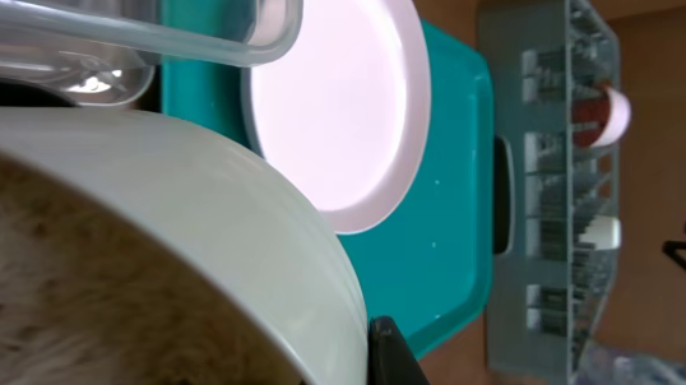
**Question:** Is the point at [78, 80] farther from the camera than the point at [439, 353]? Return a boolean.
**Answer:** False

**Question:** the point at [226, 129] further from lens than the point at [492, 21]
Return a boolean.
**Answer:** False

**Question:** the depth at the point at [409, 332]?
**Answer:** 38.2 centimetres.

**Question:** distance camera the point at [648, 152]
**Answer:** 89.2 centimetres.

